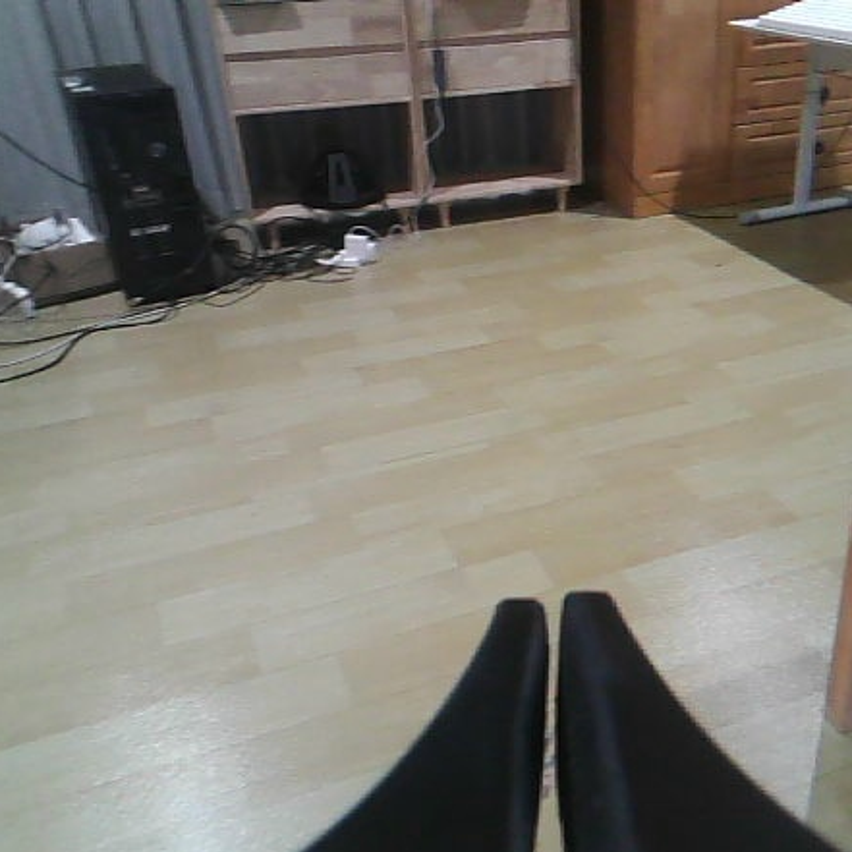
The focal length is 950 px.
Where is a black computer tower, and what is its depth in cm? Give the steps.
Position in the image: (122, 111)
Edges: (111, 66), (175, 299)
Apparent size = sqrt((175 - 111)^2 + (299 - 66)^2) = 242 px
Physical size ≈ 69.5 cm
Distance = focal length * physical size / apparent size = 950 * 69.5 / 242 = 272.8 cm
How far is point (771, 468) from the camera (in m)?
1.920
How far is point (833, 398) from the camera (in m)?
2.171
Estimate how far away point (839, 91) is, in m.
3.513
